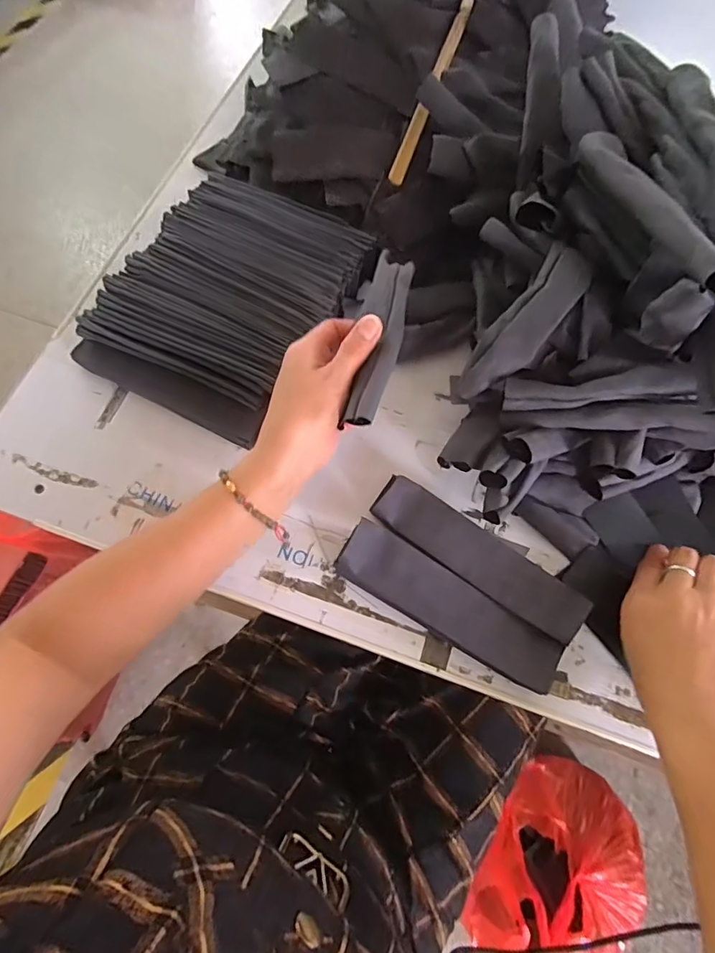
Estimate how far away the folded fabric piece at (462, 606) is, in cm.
40.9
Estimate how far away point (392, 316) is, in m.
0.39
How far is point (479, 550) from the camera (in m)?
0.41
